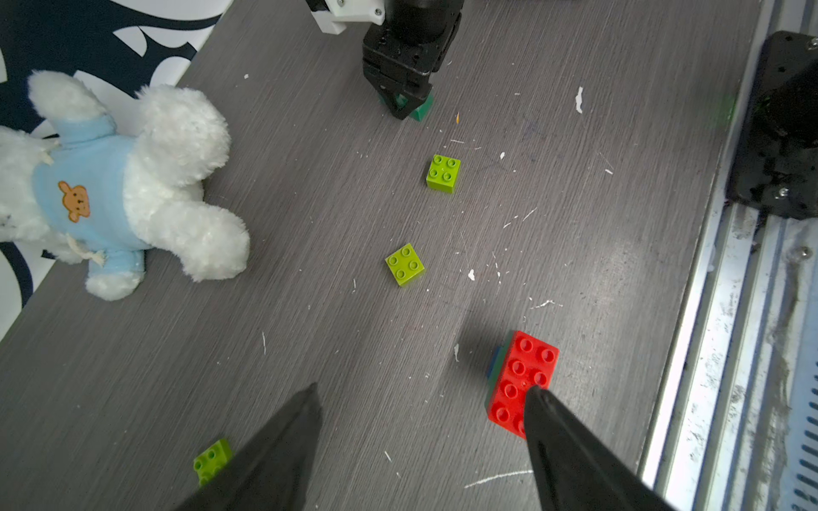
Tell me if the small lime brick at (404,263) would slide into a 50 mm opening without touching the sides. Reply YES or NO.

YES

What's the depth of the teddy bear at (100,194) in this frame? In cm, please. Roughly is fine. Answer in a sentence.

The z-distance from the camera to the teddy bear at (100,194) is 29 cm.

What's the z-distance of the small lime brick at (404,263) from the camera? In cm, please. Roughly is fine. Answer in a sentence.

The depth of the small lime brick at (404,263) is 30 cm.

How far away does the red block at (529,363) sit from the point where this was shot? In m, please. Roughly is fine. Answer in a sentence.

The red block at (529,363) is at a depth of 0.21 m.

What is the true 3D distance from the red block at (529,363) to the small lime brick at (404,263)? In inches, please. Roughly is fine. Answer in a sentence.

The distance from the red block at (529,363) to the small lime brick at (404,263) is 6 in.

